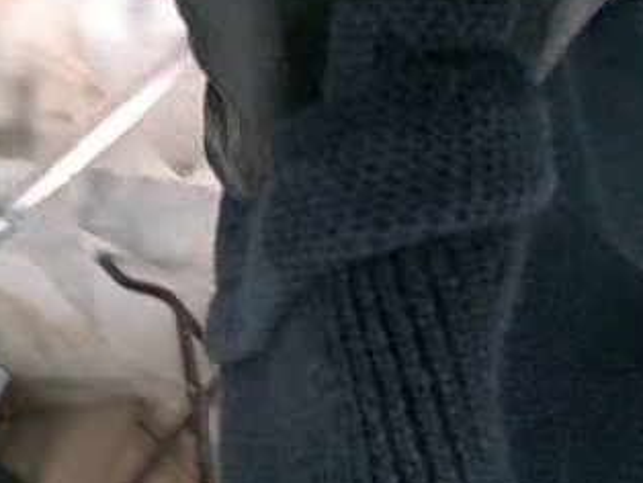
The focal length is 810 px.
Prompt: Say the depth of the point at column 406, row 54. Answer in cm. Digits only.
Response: 5.9

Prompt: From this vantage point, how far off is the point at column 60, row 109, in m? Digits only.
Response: 1.194

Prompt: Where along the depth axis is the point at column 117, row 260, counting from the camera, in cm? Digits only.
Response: 137.8

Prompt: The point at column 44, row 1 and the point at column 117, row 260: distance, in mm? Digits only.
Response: 460

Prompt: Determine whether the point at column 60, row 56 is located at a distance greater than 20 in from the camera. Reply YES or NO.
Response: YES.

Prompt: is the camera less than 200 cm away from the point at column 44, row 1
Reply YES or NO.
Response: YES.

